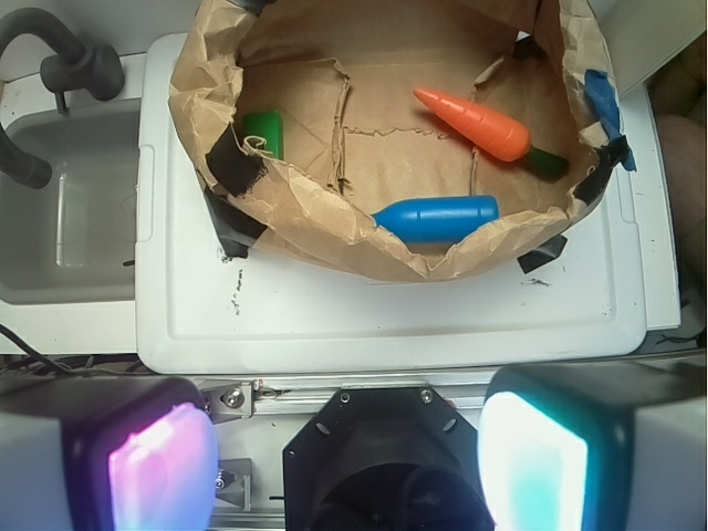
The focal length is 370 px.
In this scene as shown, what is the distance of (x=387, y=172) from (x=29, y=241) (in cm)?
36.8

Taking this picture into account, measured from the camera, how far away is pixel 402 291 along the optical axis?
0.29 metres

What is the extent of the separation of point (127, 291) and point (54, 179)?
18.8cm

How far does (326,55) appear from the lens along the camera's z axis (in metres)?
0.30

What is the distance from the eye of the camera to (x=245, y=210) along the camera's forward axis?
7.57 inches

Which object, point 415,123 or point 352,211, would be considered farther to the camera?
point 415,123

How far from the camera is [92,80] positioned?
30.6cm

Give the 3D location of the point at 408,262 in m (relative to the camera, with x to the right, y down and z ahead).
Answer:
(0.032, -0.004, 0.163)

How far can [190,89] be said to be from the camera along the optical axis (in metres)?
0.20

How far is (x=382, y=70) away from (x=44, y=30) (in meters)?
0.27

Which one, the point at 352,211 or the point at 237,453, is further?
the point at 237,453

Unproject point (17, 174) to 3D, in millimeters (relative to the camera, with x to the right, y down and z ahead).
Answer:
(-225, -68, 237)

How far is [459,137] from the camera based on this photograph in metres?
0.29

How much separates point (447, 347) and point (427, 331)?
2.0 centimetres

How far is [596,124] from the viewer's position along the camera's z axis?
0.606ft

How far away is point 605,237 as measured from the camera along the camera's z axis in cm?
28.4

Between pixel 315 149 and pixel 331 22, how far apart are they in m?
0.10

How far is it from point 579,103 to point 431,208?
0.349 feet

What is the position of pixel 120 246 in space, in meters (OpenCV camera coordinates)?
(-0.230, -0.026, 0.379)

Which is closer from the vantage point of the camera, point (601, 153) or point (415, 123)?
point (601, 153)

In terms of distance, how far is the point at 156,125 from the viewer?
0.31 metres
